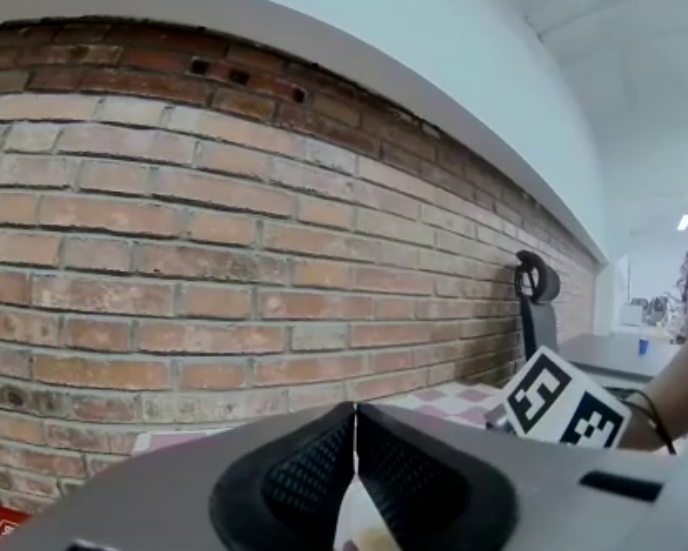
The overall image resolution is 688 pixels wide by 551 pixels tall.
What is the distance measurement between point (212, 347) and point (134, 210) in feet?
0.815

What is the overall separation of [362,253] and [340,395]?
29.7 centimetres

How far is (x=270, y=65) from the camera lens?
0.416 meters

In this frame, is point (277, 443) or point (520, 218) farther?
point (520, 218)

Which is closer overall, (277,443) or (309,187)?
(277,443)

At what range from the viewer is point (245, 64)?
0.392m

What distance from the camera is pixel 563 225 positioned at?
1120 mm

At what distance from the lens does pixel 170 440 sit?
30.5 cm

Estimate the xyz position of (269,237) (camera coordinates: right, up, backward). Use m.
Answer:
(-0.129, 0.066, -0.423)

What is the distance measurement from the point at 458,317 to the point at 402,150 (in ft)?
1.561

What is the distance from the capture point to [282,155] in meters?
0.435

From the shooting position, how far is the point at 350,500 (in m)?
0.238

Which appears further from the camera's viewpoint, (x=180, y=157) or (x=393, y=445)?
(x=180, y=157)

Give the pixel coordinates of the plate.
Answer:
(372, 533)

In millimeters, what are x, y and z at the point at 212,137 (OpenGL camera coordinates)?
(-225, 237, -374)

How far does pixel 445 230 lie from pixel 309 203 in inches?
15.30

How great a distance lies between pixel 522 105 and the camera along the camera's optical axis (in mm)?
683

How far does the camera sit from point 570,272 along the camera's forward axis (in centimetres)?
130.8
